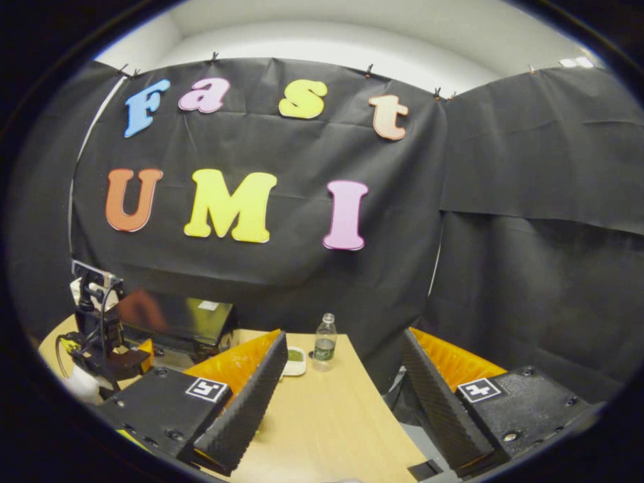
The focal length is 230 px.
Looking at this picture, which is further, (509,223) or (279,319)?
(279,319)

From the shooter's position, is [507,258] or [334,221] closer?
[507,258]

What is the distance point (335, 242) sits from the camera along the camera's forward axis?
0.846 meters

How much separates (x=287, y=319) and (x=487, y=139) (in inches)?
44.85

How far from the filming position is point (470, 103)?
714 millimetres

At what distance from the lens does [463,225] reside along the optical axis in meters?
0.757

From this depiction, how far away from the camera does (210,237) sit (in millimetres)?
811

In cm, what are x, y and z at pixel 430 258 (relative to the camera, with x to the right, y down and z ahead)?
(46.4, 8.2, 90.1)

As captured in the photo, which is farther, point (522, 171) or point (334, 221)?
point (334, 221)

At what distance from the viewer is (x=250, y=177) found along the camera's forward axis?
81.3 centimetres

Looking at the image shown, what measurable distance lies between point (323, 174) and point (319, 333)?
24.89 inches

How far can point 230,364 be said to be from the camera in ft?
0.316

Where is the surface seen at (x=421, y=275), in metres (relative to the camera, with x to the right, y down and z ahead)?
(0.423, 0.166, 0.904)

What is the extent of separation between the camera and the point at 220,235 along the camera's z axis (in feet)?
2.681

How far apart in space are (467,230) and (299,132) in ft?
2.576

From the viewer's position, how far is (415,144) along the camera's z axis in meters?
0.860

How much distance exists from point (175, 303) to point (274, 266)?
398mm

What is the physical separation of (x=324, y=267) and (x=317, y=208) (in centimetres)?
24.9

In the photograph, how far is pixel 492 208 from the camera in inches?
24.10

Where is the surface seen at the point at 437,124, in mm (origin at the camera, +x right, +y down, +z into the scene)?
(562, -672, 893)

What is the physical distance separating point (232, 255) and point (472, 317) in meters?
0.910
